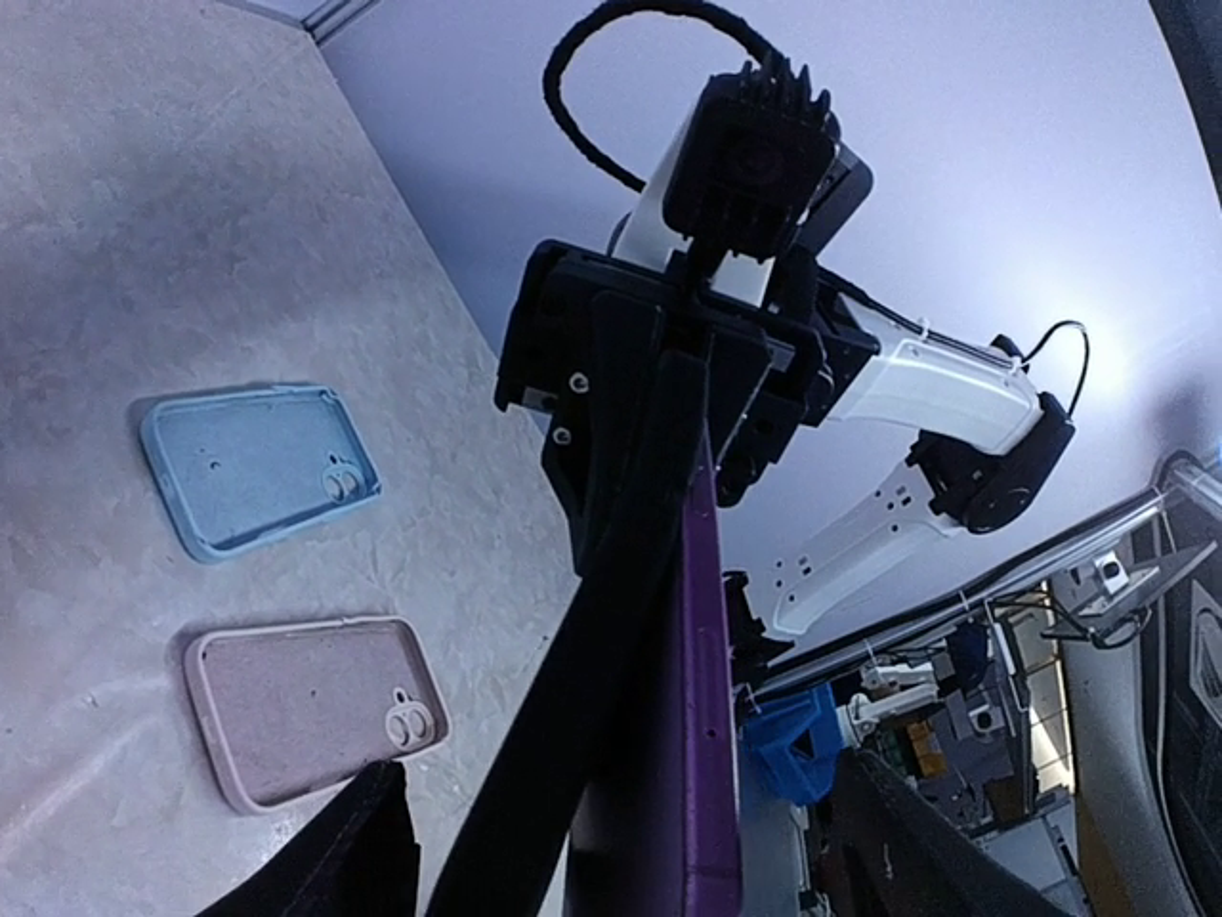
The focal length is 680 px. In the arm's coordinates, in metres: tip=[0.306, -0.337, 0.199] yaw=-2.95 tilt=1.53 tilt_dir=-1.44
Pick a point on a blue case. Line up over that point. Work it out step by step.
Blue case: pixel (252, 467)
Where the gripper would land: (109, 887)
Offset right in the image ≈ -0.038 m (measured parallel to the ground, though from here the point appears right of the landing spot)
Offset up in the image ≈ 0.205 m
Image right, in the arm's axes = (cos(yaw), sin(yaw)) = (cos(-2.95), sin(-2.95)) = (-0.982, -0.190)
Image up, in the arm's axes = (-sin(yaw), cos(yaw)) = (0.190, -0.982)
Move = offset right × image right + offset up × image up = -0.038 × (-0.982, -0.190) + 0.205 × (0.190, -0.982) = (0.076, -0.194) m
Target = tip + move = (0.306, -0.337) + (0.076, -0.194) = (0.382, -0.531) m
Distance to move = √(0.076² + (-0.194)²) = 0.208 m
Lined up to begin with (within 0.02 m)? 0.208 ≥ 0.02, so no
